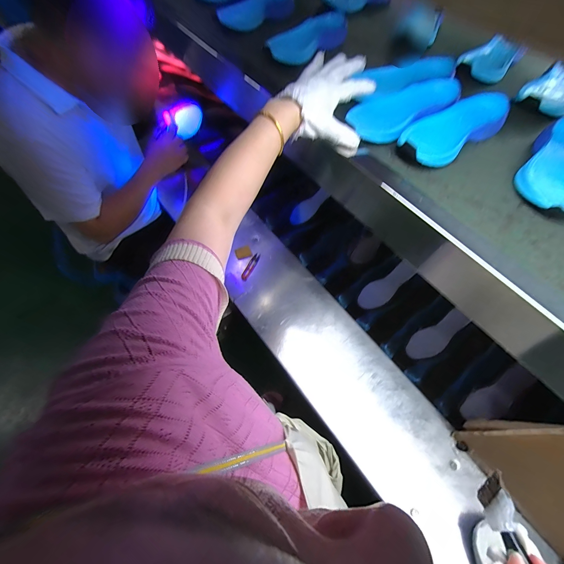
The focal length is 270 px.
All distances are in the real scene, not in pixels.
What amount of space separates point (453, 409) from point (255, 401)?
0.68 m

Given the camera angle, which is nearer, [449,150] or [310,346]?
[449,150]

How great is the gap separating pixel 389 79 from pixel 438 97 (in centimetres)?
9.8

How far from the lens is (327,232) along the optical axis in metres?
0.94

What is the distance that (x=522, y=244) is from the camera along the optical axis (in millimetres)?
379

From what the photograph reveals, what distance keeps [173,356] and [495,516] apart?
40.9cm

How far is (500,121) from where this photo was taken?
48.1 cm

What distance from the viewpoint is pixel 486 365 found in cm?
73.5

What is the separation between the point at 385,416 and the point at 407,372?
0.533 feet

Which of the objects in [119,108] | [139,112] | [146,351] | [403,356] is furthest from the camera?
[139,112]

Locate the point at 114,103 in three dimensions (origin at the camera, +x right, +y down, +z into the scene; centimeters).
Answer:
(-53.2, -56.6, 85.1)

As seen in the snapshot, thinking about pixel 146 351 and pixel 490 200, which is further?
pixel 490 200

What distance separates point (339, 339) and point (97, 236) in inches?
35.07

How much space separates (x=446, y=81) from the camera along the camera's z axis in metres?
0.52

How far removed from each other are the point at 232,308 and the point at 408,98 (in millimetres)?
667

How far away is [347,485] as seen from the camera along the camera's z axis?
0.73 meters

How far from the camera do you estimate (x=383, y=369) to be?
0.71 m

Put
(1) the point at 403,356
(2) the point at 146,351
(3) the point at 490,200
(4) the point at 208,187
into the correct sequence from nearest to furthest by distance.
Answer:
(2) the point at 146,351 < (4) the point at 208,187 < (3) the point at 490,200 < (1) the point at 403,356

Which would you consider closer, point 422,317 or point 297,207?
point 422,317

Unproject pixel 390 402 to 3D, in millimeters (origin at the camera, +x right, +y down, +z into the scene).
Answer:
(271, 302, 672)

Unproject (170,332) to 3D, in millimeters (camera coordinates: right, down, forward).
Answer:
(-82, 37, 196)

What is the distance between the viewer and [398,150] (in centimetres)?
46.8

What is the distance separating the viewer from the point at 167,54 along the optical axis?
4.312 ft
